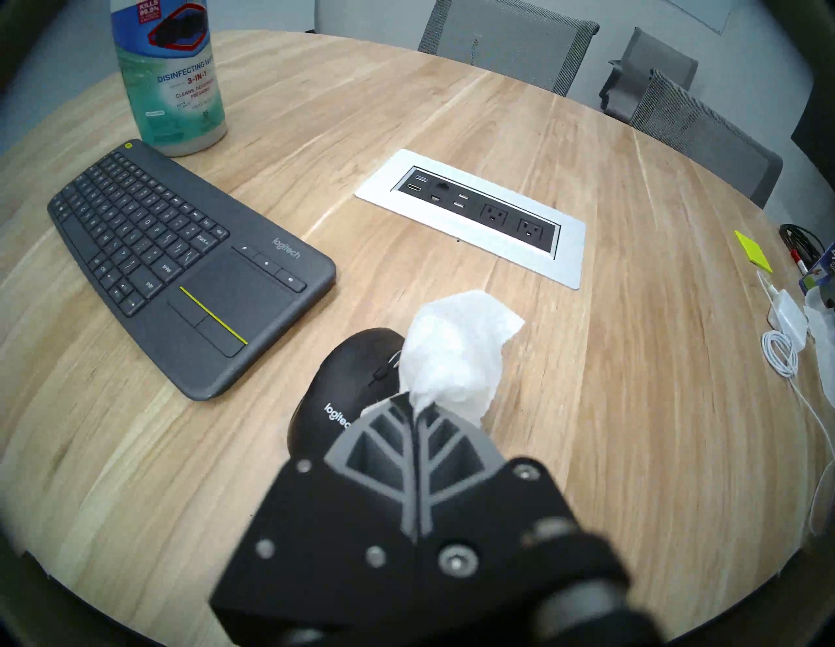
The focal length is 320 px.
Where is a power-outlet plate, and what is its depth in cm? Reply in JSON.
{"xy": [424, 185], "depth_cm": 35.3}
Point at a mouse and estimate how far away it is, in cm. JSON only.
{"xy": [357, 376], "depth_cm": 17.9}
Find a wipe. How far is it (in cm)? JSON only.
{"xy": [450, 358], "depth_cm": 12.8}
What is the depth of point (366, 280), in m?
0.267
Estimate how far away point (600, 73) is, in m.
1.729
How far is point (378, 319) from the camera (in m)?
0.248
